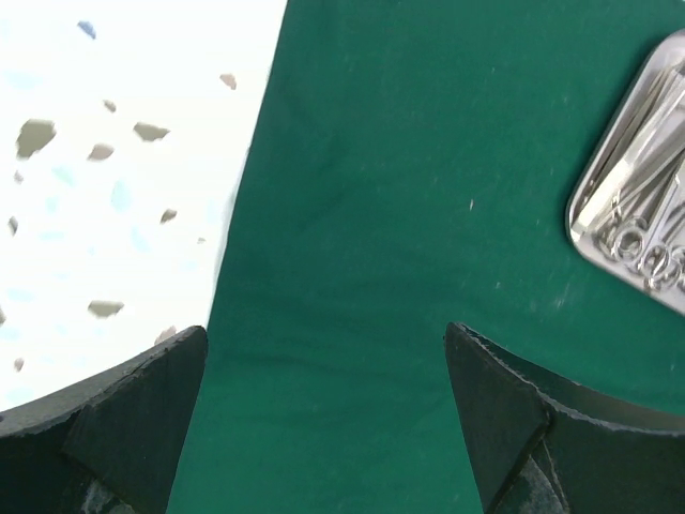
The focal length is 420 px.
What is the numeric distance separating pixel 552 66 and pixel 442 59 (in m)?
0.077

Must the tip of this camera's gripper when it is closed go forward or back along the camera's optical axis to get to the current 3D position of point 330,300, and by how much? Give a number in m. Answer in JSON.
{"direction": "forward", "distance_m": 0.122}

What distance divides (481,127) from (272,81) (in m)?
0.133

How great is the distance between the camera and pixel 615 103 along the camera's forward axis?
11.10 inches

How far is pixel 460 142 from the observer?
26.7cm

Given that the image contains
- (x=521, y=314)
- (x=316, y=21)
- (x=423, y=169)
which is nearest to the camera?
(x=316, y=21)

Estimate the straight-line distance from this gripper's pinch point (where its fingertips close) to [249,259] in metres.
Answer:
0.122

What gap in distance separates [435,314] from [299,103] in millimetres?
162

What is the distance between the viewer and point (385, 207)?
0.870 feet

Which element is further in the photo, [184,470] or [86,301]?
[184,470]

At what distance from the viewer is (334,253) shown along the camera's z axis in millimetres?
265

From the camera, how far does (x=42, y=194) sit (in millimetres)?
226

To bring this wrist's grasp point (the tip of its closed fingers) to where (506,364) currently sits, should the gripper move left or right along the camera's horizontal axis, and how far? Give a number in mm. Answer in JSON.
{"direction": "right", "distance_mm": 47}

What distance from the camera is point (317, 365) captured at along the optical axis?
27.9cm

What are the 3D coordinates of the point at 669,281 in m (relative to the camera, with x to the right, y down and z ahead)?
(0.249, 0.016, 0.321)

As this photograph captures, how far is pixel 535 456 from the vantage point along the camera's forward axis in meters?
0.081

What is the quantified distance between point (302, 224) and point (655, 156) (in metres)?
0.256

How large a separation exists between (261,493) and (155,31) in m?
0.298

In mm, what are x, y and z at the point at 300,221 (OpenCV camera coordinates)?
(-30, -24, 256)

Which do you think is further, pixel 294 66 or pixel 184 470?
pixel 184 470

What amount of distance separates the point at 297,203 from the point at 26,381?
193 millimetres

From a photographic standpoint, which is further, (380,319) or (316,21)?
(380,319)

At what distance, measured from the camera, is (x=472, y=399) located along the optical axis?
119 millimetres

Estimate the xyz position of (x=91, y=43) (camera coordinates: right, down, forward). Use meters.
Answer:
(-0.135, -0.114, 0.216)

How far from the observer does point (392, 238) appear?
0.270 m

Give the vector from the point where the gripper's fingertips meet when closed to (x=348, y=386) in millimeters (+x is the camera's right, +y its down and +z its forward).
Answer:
(7, 62, 138)

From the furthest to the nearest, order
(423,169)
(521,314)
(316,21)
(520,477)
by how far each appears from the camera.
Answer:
(521,314) → (423,169) → (316,21) → (520,477)
